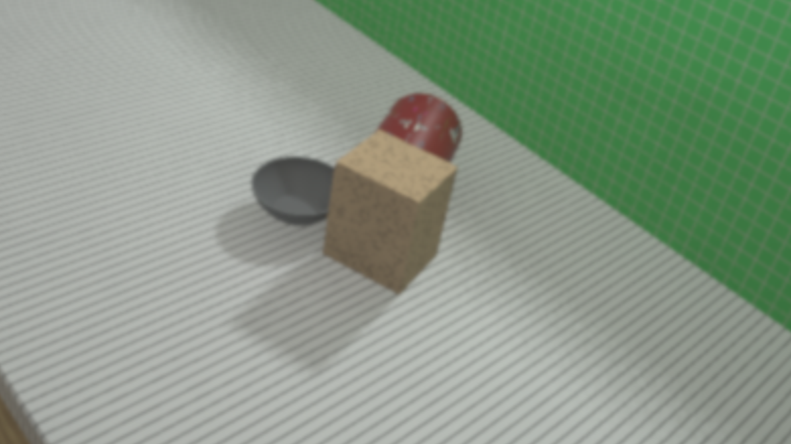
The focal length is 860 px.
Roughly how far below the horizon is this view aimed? 39°
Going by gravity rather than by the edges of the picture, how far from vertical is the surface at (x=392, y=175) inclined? 89°
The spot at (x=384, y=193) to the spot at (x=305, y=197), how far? 133 mm
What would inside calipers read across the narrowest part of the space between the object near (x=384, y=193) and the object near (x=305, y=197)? 6 mm
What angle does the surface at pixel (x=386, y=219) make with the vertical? 0°
